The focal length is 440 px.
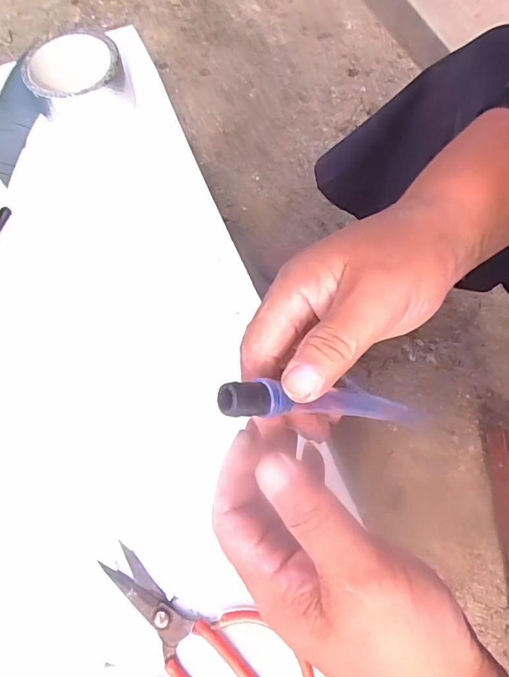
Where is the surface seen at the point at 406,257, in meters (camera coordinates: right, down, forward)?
(0.068, -0.036, 0.197)

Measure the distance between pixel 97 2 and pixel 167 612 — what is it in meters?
1.330

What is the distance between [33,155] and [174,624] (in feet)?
1.441

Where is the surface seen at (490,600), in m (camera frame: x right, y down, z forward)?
(0.329, 0.366, 0.600)

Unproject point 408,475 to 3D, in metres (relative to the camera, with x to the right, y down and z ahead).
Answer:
(0.231, 0.206, 0.651)

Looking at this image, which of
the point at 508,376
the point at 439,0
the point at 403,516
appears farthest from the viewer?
the point at 439,0

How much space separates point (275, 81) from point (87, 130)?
65.0cm

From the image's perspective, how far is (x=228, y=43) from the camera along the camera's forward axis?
3.316 ft

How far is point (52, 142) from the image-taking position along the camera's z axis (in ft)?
1.478

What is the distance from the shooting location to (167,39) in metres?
1.018

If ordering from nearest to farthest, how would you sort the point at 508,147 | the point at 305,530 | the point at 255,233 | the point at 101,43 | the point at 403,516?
the point at 305,530
the point at 508,147
the point at 101,43
the point at 403,516
the point at 255,233

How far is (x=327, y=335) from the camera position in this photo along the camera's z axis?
19.5cm

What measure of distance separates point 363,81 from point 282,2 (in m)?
0.309

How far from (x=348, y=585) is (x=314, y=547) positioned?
0.018m

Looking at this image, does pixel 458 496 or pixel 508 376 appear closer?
pixel 458 496

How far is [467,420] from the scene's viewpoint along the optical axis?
68.7cm

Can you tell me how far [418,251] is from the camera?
20.0cm

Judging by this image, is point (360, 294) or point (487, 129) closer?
point (360, 294)

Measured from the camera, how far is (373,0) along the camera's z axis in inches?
40.00

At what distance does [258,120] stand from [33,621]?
92.9 cm

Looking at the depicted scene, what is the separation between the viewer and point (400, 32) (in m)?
0.980

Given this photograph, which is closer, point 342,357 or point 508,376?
point 342,357

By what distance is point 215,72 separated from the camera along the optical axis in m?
0.982
